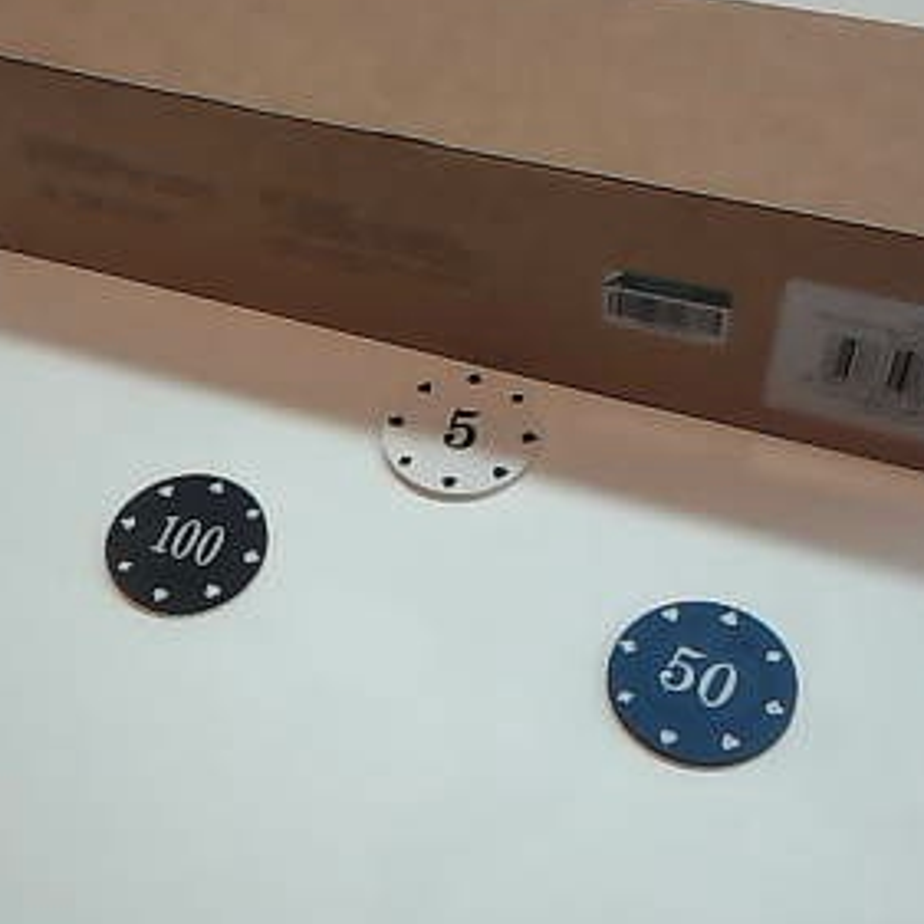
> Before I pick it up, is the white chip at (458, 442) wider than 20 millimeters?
yes
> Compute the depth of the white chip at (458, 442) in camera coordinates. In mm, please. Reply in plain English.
From the lens, the white chip at (458, 442) is about 356 millimeters away.
